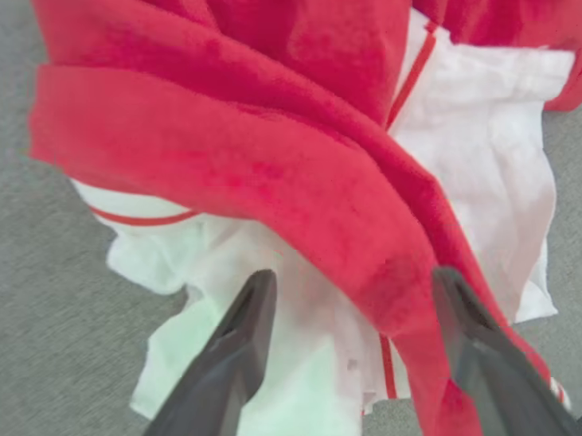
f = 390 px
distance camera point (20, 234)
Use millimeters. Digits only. 162
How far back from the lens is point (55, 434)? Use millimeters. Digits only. 166
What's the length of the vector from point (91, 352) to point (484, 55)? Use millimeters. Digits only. 196
